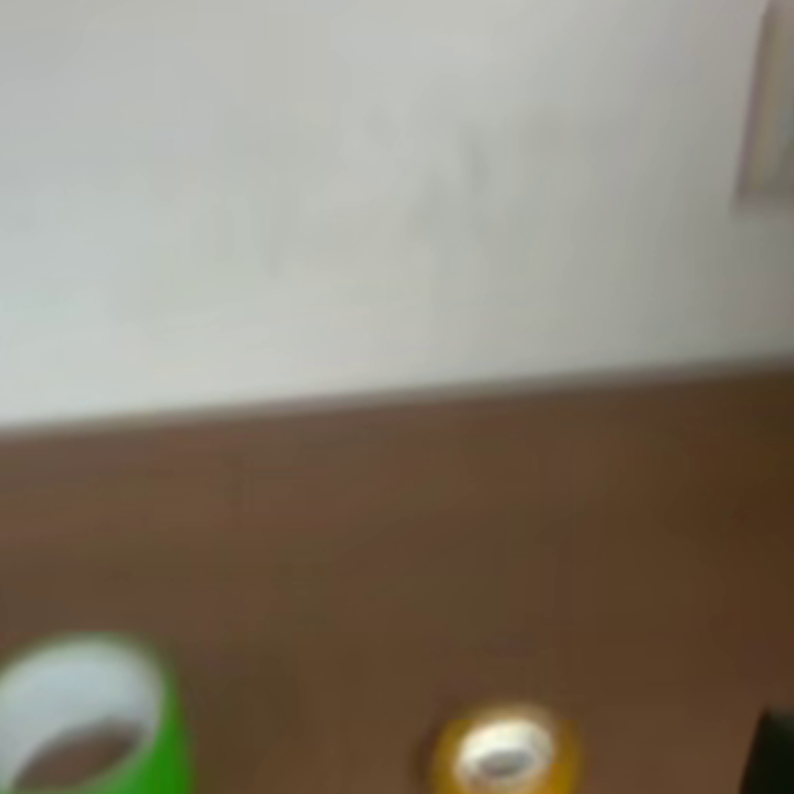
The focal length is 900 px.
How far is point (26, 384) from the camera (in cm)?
66.7
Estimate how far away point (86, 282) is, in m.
0.629
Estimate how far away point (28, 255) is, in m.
0.616
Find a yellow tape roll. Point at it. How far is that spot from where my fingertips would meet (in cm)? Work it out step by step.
Where the fingertips would meet: pixel (320, 747), depth ≈ 9.5 cm
Yellow tape roll: pixel (505, 751), depth ≈ 37.9 cm
Ahead = object depth − fingertip depth = 37.9 − 9.5 = 28.4 cm
Right of the fingertips ≈ 7.8 cm
Down from the fingertips ≈ 10.7 cm
Total distance = √(ahead² + right² + down²) = √(28.4² + 7.8² + 10.7²) = 31.3 cm
